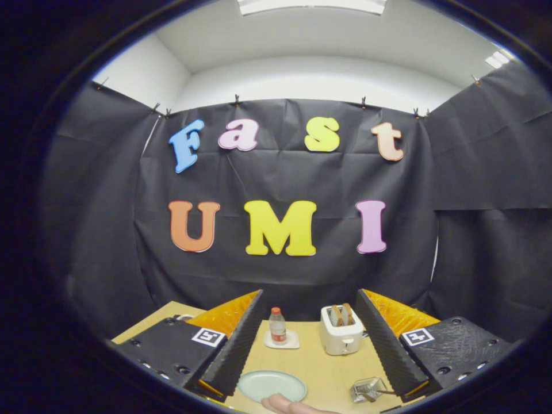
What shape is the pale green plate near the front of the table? The pale green plate is round.
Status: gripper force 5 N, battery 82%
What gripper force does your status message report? 5 N
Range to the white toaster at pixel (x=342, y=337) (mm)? Roughly 399 mm.
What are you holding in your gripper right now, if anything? Nothing
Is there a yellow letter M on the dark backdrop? Yes, there is.
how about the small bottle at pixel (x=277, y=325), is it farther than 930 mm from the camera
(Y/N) N
